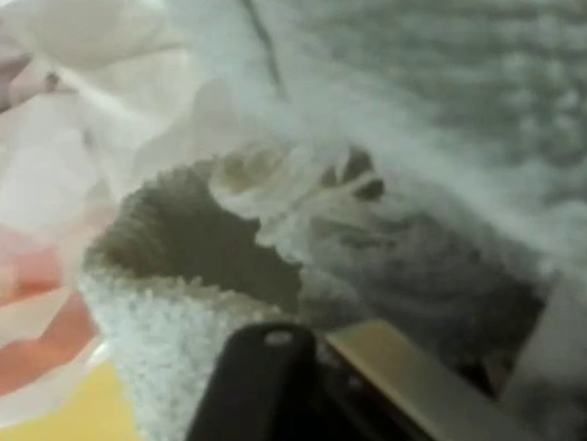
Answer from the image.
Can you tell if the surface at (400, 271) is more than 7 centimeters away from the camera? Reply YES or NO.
YES
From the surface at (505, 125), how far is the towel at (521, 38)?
1.1 centimeters
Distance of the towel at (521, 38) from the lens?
9.9 centimeters
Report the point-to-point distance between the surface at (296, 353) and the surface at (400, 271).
2.6 centimeters
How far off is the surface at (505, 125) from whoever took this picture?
9.9 centimeters
